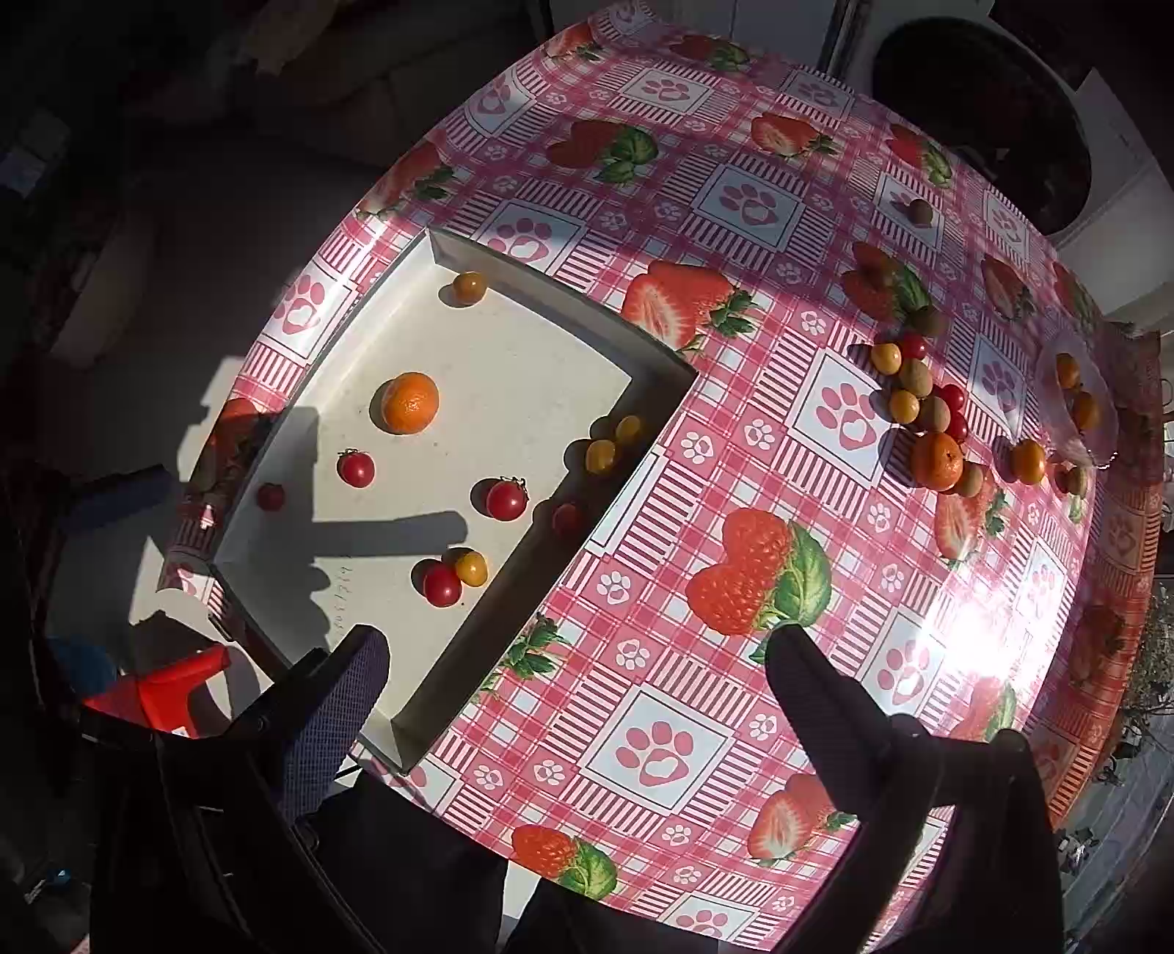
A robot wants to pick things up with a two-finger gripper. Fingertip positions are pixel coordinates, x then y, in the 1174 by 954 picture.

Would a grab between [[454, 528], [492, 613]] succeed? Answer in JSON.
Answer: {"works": true}

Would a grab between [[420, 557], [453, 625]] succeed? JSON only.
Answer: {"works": true}

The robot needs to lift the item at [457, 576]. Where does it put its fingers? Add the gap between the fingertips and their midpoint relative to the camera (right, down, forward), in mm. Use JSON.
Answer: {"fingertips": [[447, 543], [475, 616]], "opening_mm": 46, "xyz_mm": [-68, 47, 258]}

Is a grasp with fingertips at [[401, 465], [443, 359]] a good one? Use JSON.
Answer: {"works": true}

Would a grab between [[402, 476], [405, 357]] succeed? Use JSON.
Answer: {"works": true}

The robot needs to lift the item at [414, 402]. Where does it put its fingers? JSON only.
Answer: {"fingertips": [[394, 450], [448, 371]]}

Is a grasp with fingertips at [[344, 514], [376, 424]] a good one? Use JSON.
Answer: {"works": true}

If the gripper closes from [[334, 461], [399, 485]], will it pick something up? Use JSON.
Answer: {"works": true}

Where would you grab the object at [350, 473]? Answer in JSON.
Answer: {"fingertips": [[356, 504], [375, 440]]}

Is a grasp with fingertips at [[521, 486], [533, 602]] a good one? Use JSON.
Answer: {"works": false, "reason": "blocked"}

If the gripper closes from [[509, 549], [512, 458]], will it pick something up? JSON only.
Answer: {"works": true}

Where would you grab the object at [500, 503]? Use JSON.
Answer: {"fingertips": [[496, 538], [525, 467]]}

